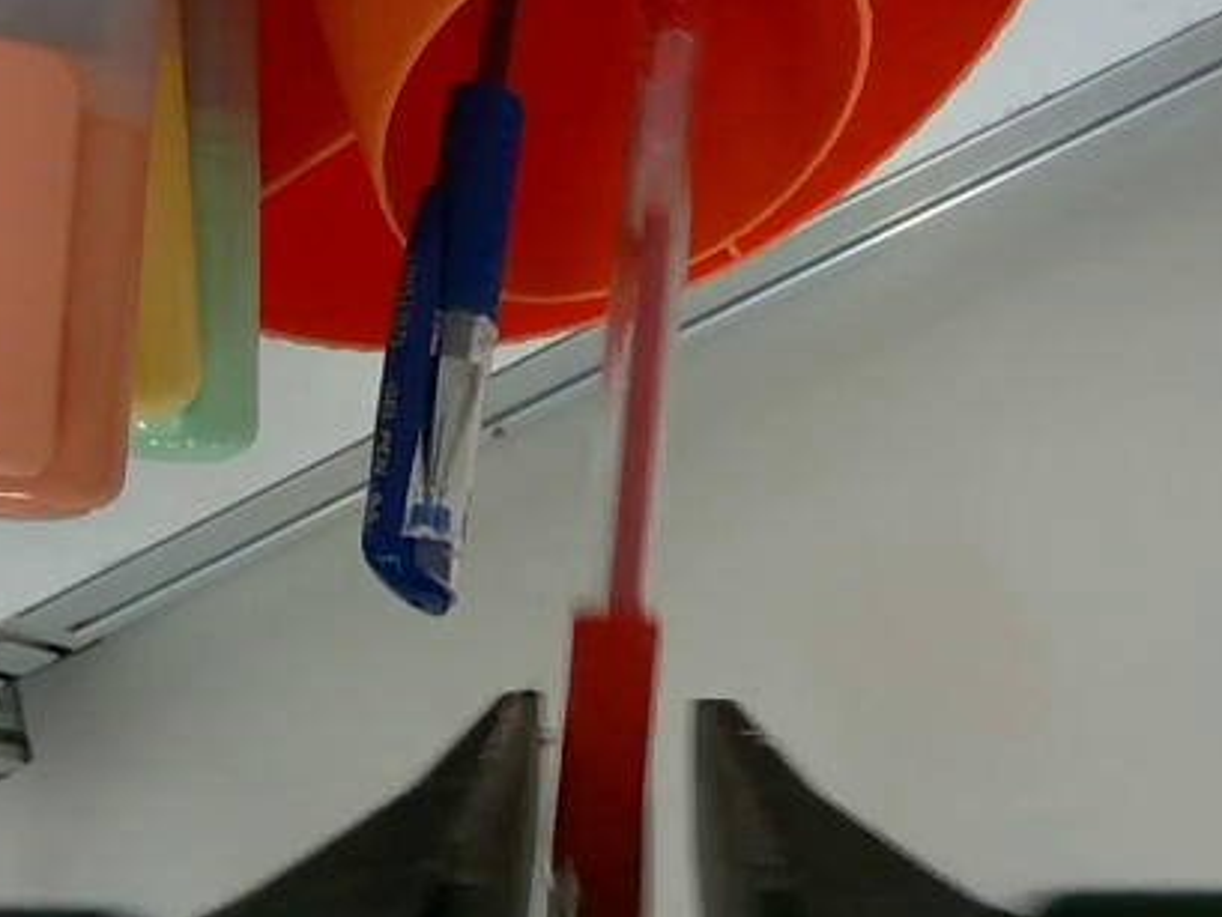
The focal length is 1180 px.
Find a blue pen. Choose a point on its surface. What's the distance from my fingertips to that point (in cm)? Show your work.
Where the fingertips would meet: pixel (611, 704), depth ≈ 14.9 cm
Blue pen: pixel (446, 327), depth ≈ 14.0 cm
Ahead = object depth - fingertip depth = 14.0 - 14.9 = -0.9 cm
Right of the fingertips ≈ -2.0 cm
Down from the fingertips ≈ -4.6 cm
Straight-line distance = sqrt(ahead^2 + right^2 + down^2) = sqrt((-0.9)^2 + (-2.0)^2 + (-4.6)^2) = 5.1 cm
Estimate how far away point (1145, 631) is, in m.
0.42
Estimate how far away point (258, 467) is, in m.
0.40
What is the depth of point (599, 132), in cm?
16.5
